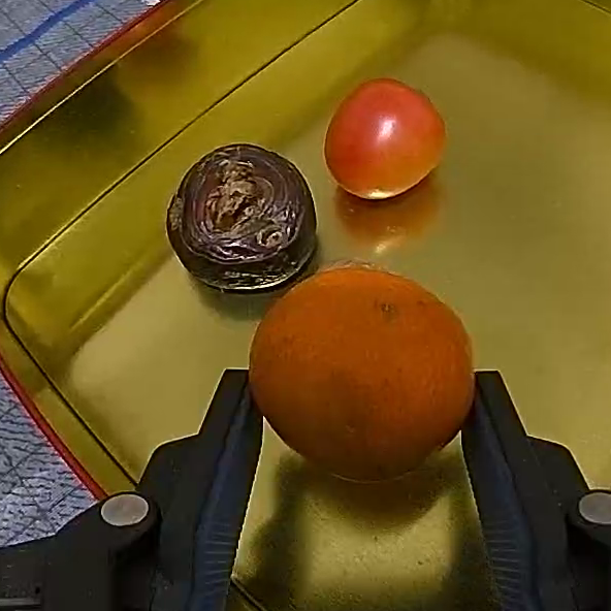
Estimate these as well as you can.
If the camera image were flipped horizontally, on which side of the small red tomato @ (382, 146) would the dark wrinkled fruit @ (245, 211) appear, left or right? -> right
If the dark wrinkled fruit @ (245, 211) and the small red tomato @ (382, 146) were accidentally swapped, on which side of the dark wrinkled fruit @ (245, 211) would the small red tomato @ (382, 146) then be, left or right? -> left
